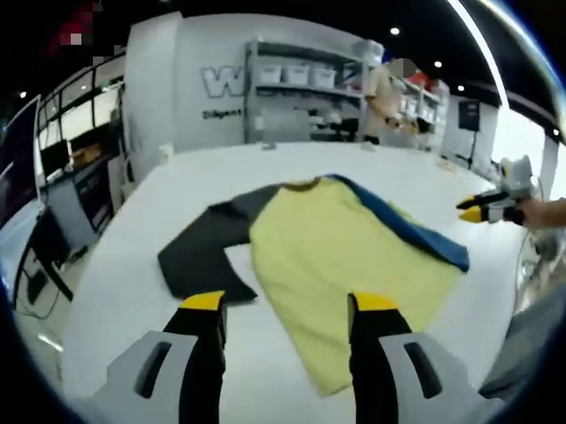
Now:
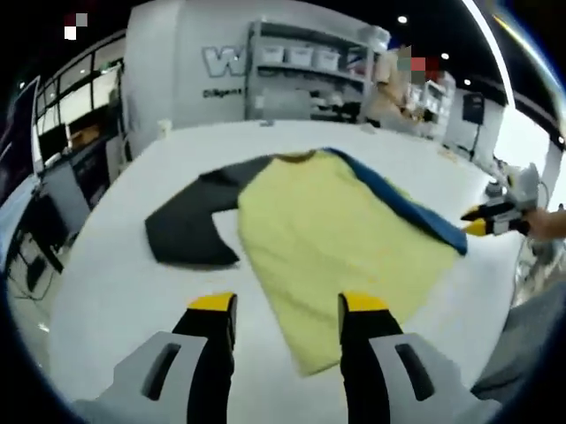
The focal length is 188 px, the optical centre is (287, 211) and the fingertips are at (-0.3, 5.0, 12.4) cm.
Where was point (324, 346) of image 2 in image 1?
[337, 370]
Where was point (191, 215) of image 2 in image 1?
[204, 250]
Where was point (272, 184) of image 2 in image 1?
[281, 215]
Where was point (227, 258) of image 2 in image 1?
[245, 294]
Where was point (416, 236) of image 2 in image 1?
[420, 258]
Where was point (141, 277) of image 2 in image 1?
[156, 309]
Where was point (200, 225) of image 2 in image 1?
[213, 260]
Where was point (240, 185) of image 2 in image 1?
[250, 218]
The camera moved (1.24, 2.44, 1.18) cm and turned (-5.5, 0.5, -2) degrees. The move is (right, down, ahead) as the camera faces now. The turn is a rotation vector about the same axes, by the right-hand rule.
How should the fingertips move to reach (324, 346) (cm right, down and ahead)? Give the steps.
Match in image 1: (337, 370)
Lens distortion: too large to triangulate
Depth by eye ≈ 13.7 cm
Right of the camera ≈ 3.4 cm
Down from the camera ≈ 12.4 cm
Offset = (right, down, depth) - fingertips = (3.4, 12.4, 13.7) - (-0.3, 5.0, 12.4) = (3.7, 7.4, 1.3) cm
Between the fingers? no
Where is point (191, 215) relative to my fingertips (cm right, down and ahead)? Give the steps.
Match in image 1: (204, 250)
Lens distortion: too large to triangulate
Depth by eye ≈ 25.7 cm
Right of the camera ≈ -14.4 cm
Down from the camera ≈ 0.6 cm
Offset = (right, down, depth) - fingertips = (-14.4, 0.6, 25.7) - (-0.3, 5.0, 12.4) = (-14.1, -4.4, 13.3) cm
Between the fingers? no
